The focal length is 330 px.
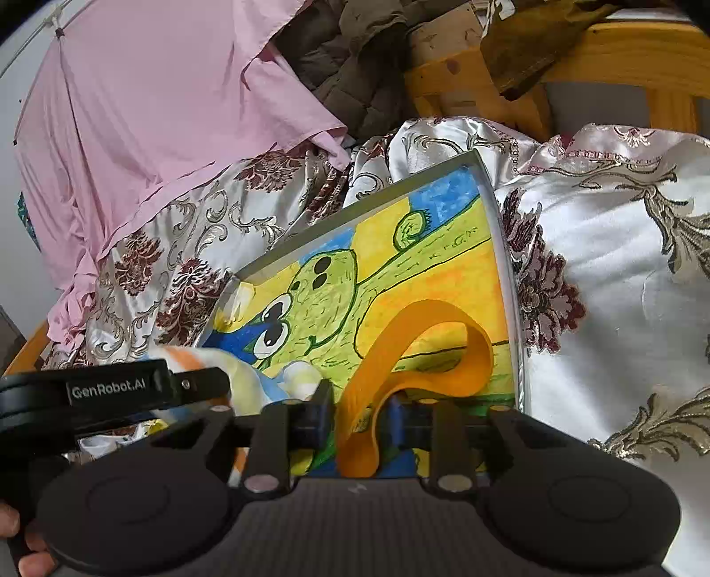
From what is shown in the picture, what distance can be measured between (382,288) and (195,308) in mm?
358

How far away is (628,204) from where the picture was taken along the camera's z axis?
0.371 ft

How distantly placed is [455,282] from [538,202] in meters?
0.079

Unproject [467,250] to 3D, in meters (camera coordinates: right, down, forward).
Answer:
(0.078, -0.042, 0.225)

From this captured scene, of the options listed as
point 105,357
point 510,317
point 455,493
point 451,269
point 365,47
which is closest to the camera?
point 455,493

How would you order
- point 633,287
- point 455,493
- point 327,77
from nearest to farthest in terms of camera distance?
point 455,493
point 633,287
point 327,77

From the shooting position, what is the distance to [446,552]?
0.039m

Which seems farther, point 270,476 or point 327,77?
point 327,77

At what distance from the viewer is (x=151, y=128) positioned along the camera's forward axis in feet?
2.355

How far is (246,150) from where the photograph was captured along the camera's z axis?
2.507ft

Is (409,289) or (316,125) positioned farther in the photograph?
(316,125)

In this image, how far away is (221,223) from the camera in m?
0.533

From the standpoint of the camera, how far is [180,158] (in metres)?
0.767

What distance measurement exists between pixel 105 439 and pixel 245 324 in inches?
8.77

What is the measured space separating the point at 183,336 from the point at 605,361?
54.3 centimetres

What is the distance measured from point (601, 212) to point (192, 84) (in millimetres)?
1042

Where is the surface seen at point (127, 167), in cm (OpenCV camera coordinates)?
(-71.4, -43.6, 76.0)

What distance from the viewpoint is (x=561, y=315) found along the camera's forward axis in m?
0.155

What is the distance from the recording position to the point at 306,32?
1.610 feet

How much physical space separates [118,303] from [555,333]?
2.346 ft

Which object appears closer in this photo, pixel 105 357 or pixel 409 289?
pixel 409 289

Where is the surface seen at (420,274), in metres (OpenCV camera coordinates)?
(0.046, -0.026, 0.244)

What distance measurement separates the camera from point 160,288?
53.8 cm
